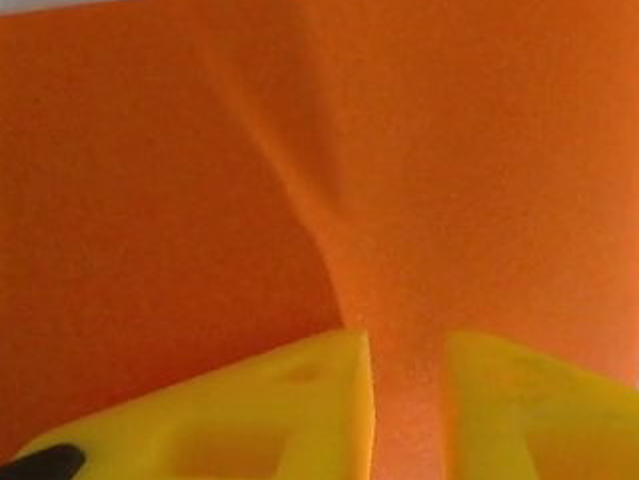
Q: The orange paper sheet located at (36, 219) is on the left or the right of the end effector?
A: left
